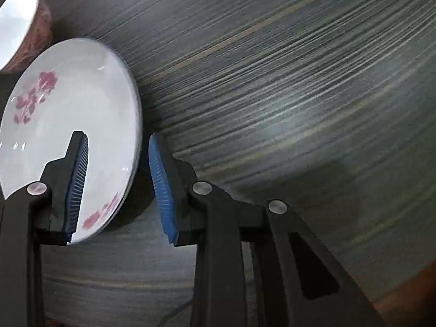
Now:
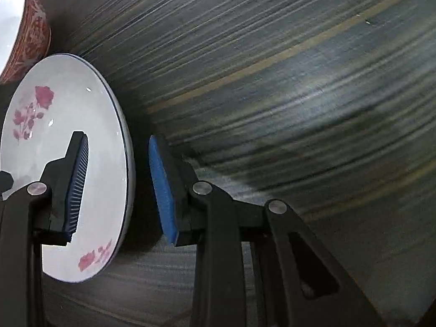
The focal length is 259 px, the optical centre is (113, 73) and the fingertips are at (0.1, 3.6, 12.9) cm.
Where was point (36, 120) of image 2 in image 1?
[37, 104]
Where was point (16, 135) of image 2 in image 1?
[17, 119]
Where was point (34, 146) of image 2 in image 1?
[33, 130]
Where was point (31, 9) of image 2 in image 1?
[42, 6]
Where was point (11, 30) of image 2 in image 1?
[22, 22]
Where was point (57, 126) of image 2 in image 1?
[57, 107]
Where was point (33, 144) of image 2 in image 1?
[32, 128]
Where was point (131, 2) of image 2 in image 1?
[122, 8]
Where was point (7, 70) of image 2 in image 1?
[16, 57]
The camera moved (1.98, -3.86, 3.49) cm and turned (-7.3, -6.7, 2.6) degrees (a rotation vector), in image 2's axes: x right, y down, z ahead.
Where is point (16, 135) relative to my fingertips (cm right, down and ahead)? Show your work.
Same point in image 1: (17, 119)
Lens distortion: small
Corrected for the turn = (17, 119) rotated by (7.3, 6.7, -2.6) degrees = (53, 88)
Parallax in y = 88 - 135 = -47 px
Pixels from centre = 88 - 73 = 15 px
Depth = (focal length * move down - pixels from centre * move ahead) / parallax = (259 * (-3.86) - 15 * 3.49) / (-47) = (-999.74 - 52.35) / (-47) = -1052.09 / (-47) = 22.4 cm
Right of the camera ≈ -9.0 cm
Down from the camera ≈ 5.8 cm
Offset = (right, down, depth) - fingertips = (-9.0, 5.8, 22.4) - (0.1, 3.6, 12.9) = (-9.1, 2.2, 9.5) cm
If I closed now, would that point be between the fingertips? no
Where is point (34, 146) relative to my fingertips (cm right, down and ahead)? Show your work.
Same point in image 1: (33, 130)
Lens distortion: small
Corrected for the turn = (33, 130) rotated by (7.3, 6.7, -2.6) degrees = (68, 98)
Parallax in y = 98 - 146 = -48 px
Pixels from centre = 98 - 73 = 25 px
Depth = (focal length * move down - pixels from centre * move ahead) / parallax = (259 * (-3.86) - 25 * 3.49) / (-48) = (-999.74 - 87.25) / (-48) = -1086.99 / (-48) = 22.6 cm
Right of the camera ≈ -7.4 cm
Down from the camera ≈ 6.9 cm
Offset = (right, down, depth) - fingertips = (-7.4, 6.9, 22.6) - (0.1, 3.6, 12.9) = (-7.5, 3.3, 9.7) cm
If I closed now, would that point be between the fingertips? no
